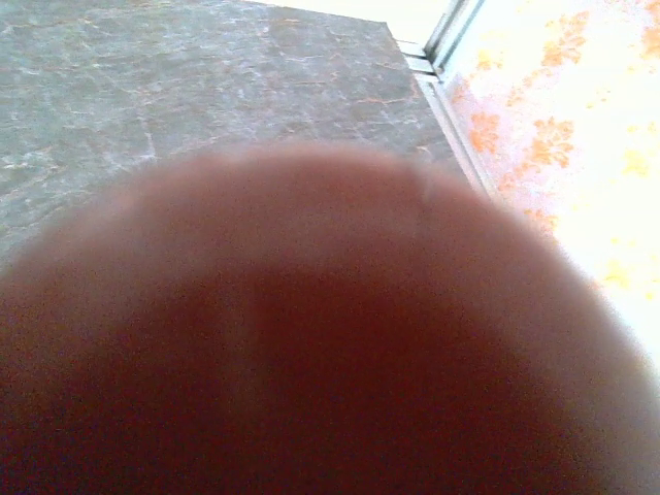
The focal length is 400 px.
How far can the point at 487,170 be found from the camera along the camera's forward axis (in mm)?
467

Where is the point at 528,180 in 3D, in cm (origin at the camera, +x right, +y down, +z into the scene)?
(20.7, -6.7, 42.7)

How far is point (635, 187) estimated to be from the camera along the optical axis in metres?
0.329

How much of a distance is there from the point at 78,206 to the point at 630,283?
0.423 meters

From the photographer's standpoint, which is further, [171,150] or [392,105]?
[392,105]

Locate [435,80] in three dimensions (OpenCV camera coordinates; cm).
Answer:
(12.4, -19.9, 48.8)

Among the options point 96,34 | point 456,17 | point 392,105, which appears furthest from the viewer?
point 456,17

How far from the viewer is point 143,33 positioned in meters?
0.342

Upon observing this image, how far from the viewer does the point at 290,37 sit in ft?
1.328

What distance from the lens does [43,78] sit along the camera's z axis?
287mm

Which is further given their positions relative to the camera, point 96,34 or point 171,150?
point 96,34

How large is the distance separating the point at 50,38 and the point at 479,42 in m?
0.437

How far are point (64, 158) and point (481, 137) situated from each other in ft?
1.398

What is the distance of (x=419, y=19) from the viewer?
488 mm

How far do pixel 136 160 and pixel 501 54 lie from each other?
15.74 inches

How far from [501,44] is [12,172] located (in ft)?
1.548

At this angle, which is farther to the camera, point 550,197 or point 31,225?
point 550,197

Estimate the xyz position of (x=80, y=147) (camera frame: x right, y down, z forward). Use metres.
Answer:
(-0.170, -0.065, 0.268)

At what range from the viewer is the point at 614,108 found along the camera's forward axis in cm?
34.1

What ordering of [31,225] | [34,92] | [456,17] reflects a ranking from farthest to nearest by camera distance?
[456,17], [34,92], [31,225]

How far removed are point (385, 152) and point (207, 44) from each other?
0.187 m

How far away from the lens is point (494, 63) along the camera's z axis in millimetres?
460

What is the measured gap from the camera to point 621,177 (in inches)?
13.37
